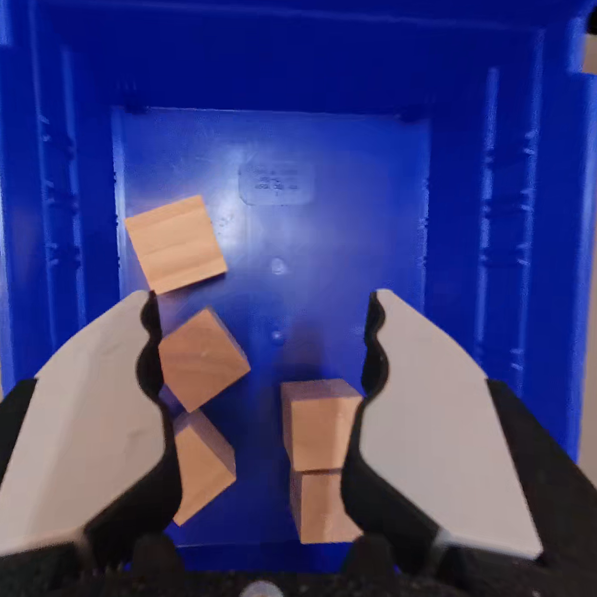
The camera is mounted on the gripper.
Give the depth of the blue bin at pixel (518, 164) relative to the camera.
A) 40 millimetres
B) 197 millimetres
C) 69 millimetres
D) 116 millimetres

B)

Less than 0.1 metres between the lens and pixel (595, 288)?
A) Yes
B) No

B)

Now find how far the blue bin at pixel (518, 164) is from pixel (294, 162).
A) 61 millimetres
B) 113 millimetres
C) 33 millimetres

B)

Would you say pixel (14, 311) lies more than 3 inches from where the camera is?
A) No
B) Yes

B)

